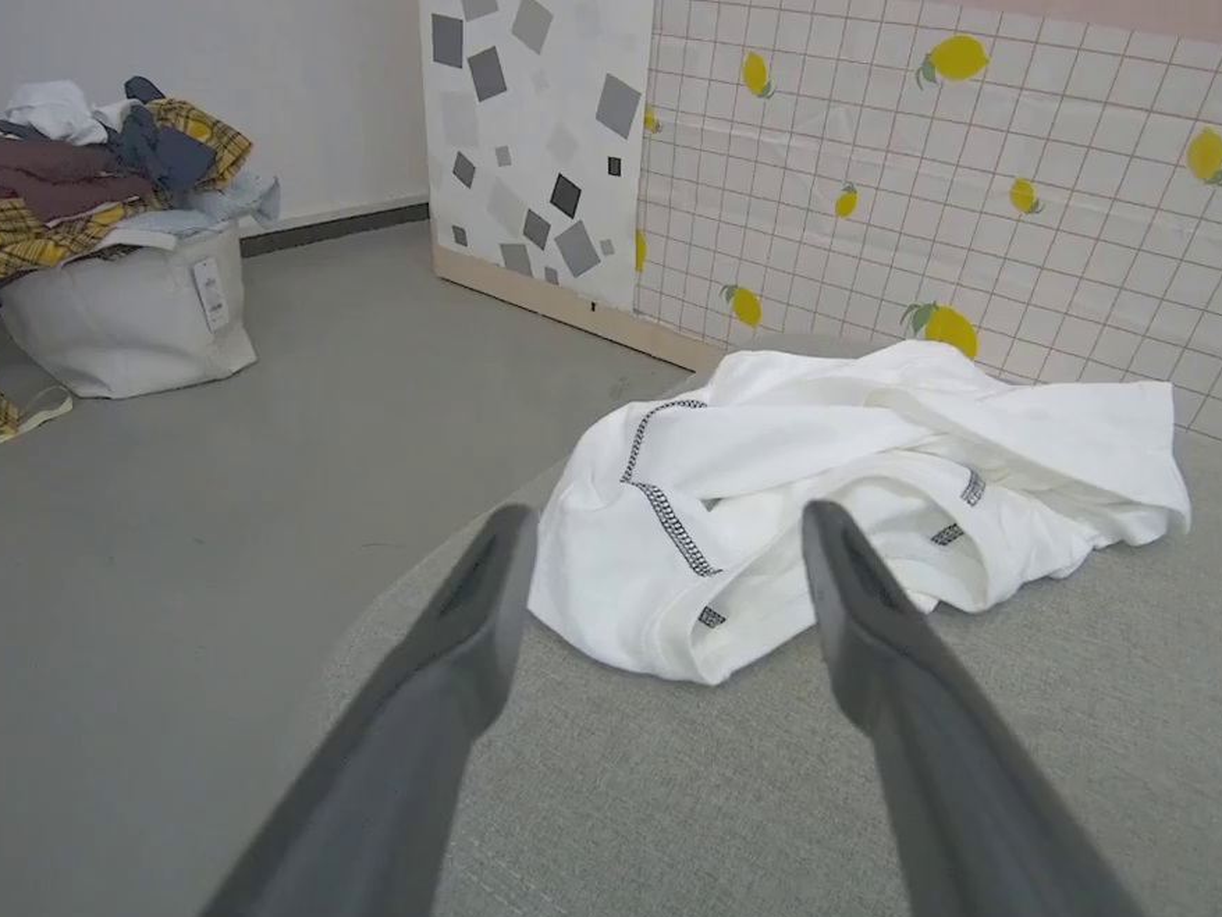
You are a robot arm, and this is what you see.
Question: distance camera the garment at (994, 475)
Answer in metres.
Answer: around 0.336 m

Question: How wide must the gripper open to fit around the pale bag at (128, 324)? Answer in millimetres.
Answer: around 208 mm

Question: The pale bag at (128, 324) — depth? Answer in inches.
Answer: around 39.8 in

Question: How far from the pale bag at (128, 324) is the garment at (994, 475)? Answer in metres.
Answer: around 1.196 m

